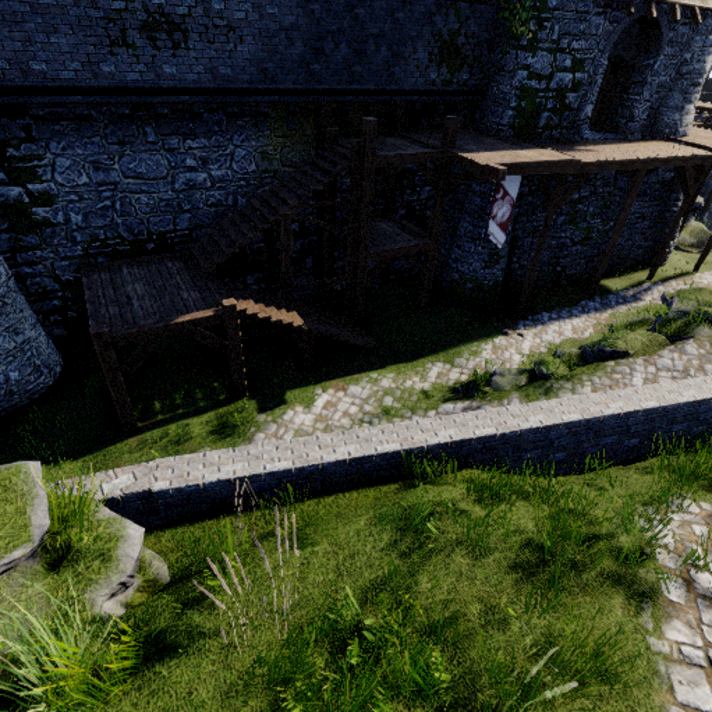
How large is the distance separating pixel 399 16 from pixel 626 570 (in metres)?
16.2

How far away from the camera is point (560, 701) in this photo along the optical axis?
393 centimetres

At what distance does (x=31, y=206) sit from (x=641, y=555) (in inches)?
627

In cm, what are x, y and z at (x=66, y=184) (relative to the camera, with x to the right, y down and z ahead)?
(-826, -491, 1275)

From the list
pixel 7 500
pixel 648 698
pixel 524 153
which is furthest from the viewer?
pixel 524 153

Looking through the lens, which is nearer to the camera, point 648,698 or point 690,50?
point 648,698

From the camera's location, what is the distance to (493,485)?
580cm

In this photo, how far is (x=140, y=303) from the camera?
11537 millimetres

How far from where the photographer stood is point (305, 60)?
44.2 ft

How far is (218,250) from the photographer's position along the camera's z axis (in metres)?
13.1

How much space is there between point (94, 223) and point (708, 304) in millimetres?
20436

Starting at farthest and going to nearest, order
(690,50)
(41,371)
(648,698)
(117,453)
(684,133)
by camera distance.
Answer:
(684,133) → (690,50) → (41,371) → (117,453) → (648,698)

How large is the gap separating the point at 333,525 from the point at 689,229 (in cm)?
3087

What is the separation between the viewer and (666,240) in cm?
1960

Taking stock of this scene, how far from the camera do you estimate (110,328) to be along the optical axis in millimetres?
10574

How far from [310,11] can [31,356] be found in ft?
41.6

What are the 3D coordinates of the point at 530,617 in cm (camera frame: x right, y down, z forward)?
(174, 261, 449)

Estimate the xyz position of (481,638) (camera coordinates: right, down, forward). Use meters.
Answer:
(1.12, 2.52, 4.02)

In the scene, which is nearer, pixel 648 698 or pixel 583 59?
pixel 648 698

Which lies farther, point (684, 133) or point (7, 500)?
point (684, 133)

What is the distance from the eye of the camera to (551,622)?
14.6 ft

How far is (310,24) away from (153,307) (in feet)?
31.2

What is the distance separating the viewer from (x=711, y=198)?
2795 cm
